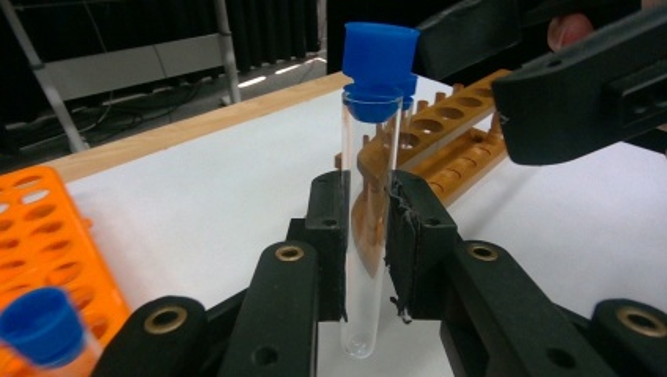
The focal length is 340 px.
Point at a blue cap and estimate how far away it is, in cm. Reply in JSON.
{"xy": [381, 44], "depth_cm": 5.8}
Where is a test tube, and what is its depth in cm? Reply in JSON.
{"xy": [372, 107], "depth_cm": 6.5}
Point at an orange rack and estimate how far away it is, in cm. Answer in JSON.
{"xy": [49, 255], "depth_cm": 19.4}
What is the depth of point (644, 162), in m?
0.367
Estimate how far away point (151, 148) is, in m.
0.414
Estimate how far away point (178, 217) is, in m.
0.288
